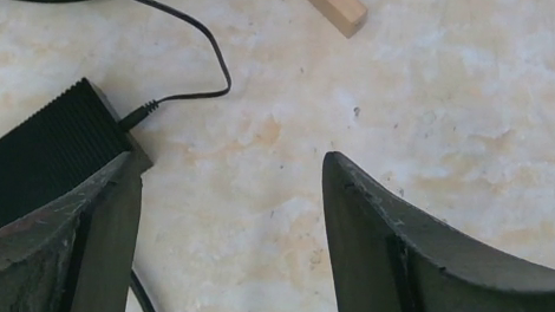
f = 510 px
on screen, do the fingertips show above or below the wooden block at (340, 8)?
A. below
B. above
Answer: A
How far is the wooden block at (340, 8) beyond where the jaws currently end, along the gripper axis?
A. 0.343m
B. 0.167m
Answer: B
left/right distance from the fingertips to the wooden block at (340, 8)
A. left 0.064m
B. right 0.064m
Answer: B
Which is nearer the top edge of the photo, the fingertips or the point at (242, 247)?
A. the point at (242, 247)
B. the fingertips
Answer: B
